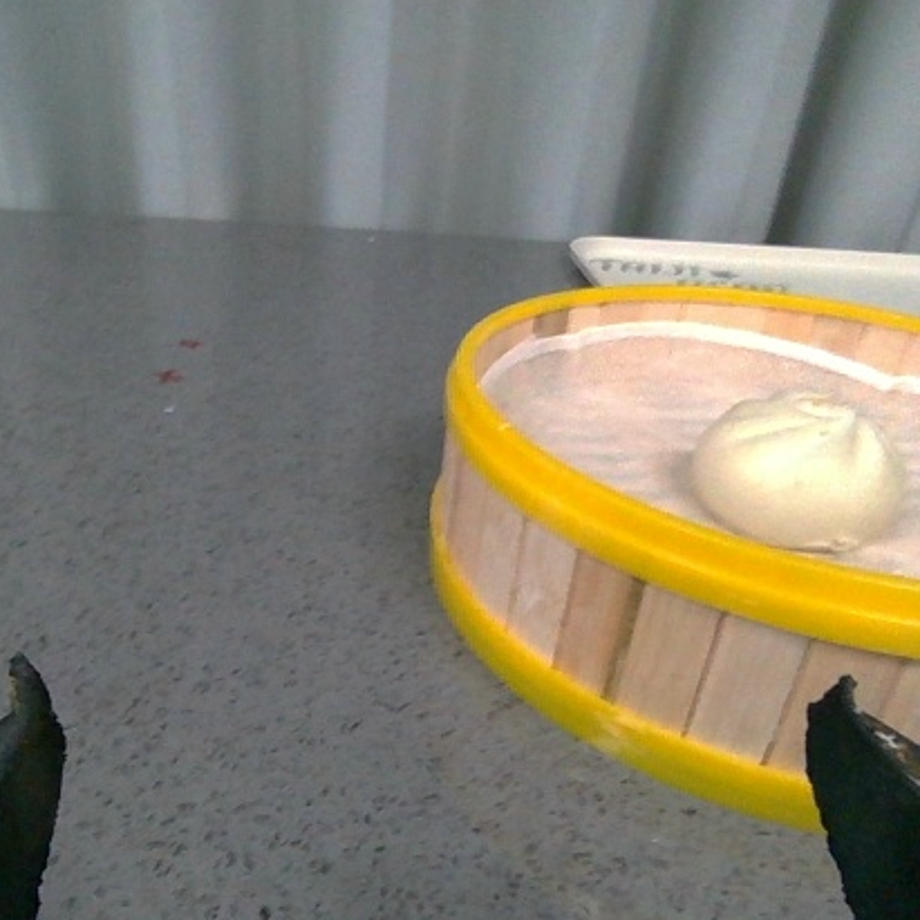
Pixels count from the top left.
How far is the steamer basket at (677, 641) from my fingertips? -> about 12.5 centimeters
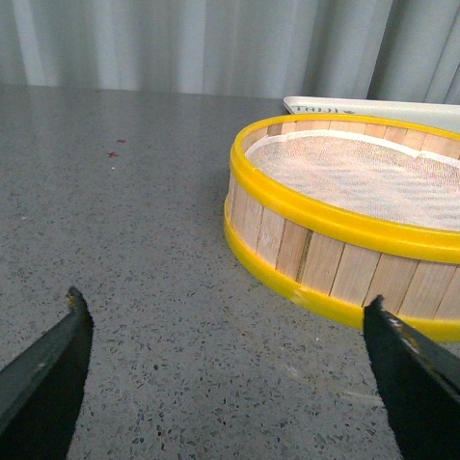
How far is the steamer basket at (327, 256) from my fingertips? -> about 12.4 centimeters
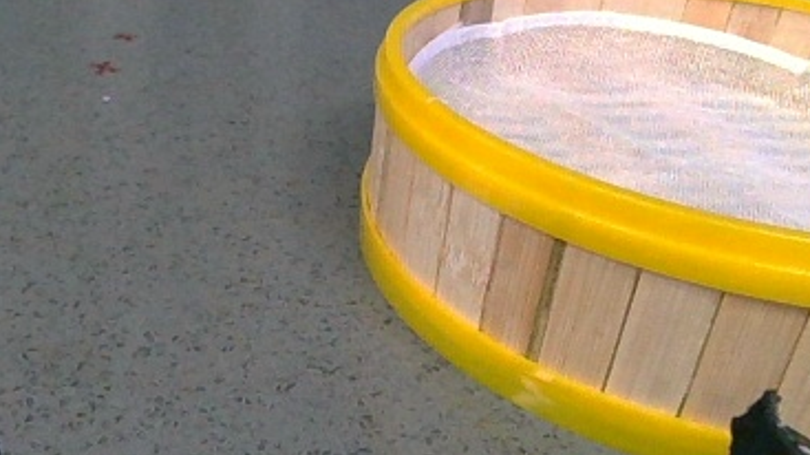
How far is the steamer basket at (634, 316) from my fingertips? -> about 12.6 centimeters
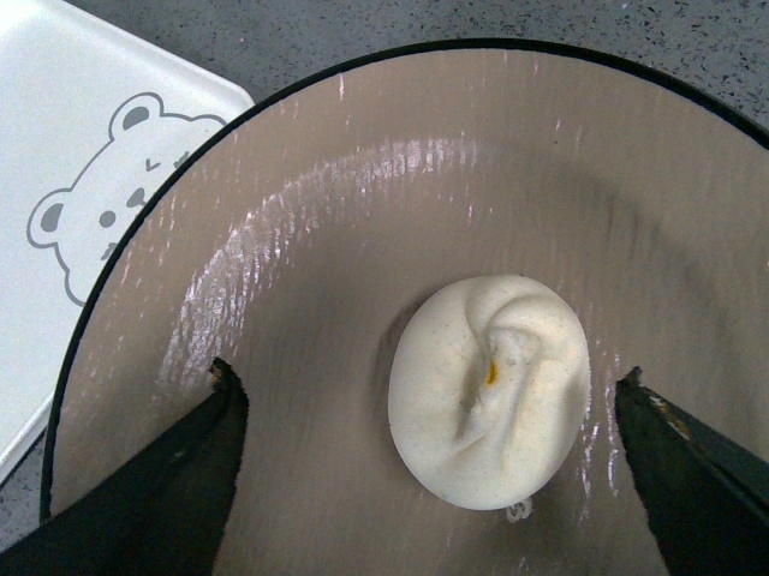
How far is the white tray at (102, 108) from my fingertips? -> about 27.4 centimeters
